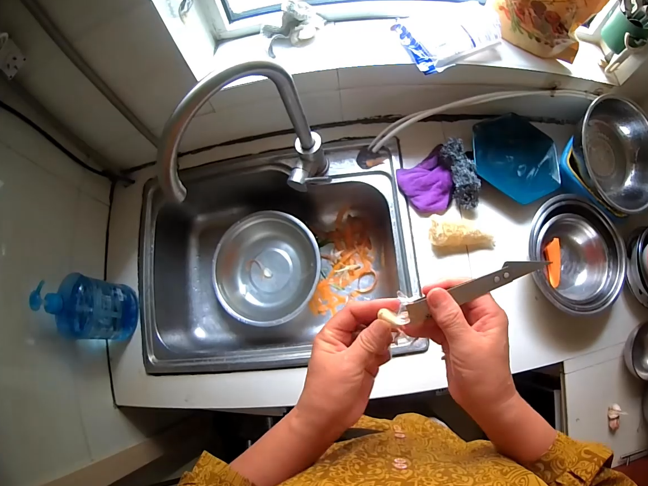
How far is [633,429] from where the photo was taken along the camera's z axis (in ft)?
1.472

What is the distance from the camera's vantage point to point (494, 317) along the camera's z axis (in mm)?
266

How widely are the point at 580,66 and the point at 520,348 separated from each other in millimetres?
614

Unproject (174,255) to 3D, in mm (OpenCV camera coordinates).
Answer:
(-392, 25, 833)

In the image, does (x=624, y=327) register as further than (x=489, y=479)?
Yes

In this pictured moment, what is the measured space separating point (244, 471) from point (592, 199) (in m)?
0.742

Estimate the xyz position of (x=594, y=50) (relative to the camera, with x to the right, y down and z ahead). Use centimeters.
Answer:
(57.4, -47.1, 50.9)

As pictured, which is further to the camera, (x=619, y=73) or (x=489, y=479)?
(x=619, y=73)

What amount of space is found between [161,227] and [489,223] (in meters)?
0.750

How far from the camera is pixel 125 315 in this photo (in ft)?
2.176

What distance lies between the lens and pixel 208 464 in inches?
12.10

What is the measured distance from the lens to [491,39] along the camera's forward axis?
48.6 cm

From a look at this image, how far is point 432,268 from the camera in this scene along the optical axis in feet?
1.996

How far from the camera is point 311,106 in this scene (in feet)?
2.113

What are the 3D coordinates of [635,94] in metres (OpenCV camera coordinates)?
(0.656, -0.364, 0.473)

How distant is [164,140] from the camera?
33.2 cm

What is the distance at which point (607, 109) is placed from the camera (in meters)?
0.524

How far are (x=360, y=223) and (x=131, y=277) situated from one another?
0.556m

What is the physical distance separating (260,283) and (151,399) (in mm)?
372

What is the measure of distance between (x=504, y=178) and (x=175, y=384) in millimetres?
787
